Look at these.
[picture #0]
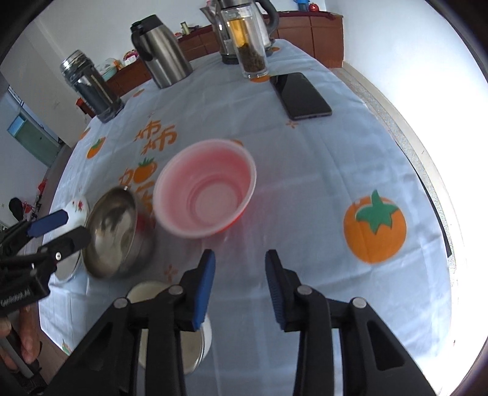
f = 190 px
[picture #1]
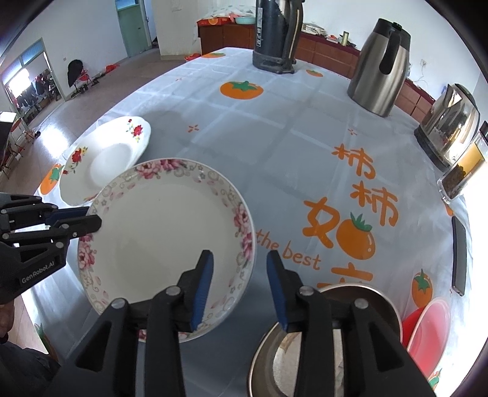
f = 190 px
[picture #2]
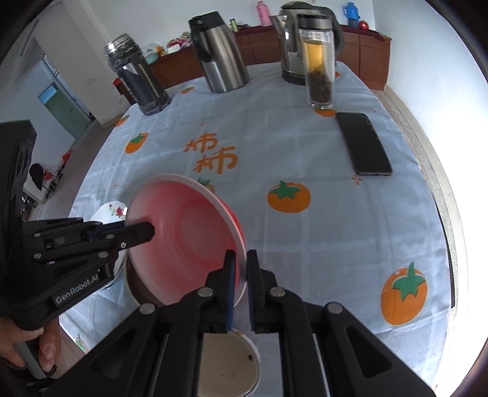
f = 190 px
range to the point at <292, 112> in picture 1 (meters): 0.292
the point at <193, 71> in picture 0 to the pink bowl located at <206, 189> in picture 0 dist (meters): 0.492
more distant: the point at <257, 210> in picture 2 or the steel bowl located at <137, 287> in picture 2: point at <257, 210> in picture 2
